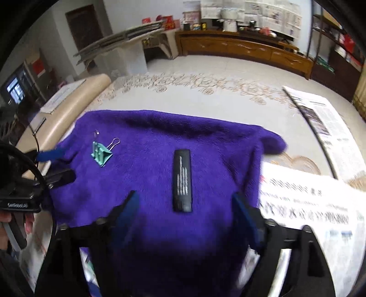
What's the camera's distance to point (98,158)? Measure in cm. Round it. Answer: 20 cm
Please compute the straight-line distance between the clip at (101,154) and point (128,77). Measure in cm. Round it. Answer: 35 cm
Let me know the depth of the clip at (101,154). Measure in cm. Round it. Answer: 19 cm
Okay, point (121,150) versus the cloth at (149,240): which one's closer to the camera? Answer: the cloth at (149,240)
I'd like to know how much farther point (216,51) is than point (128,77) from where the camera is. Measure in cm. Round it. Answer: 100 cm
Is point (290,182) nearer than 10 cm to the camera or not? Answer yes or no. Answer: no
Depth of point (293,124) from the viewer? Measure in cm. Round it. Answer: 21 cm
